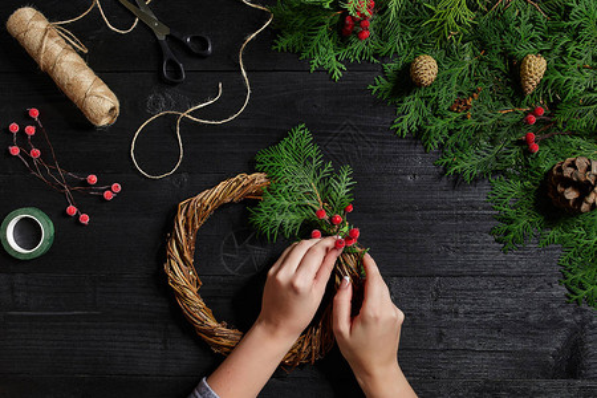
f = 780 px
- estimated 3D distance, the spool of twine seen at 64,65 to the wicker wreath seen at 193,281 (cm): 36.6
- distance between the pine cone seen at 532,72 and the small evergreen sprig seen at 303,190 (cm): 36.5
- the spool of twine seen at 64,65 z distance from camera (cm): 113.5
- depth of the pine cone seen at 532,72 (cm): 110.3
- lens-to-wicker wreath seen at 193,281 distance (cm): 113.7
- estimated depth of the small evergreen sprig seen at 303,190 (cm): 112.4
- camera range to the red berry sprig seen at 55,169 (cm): 117.5
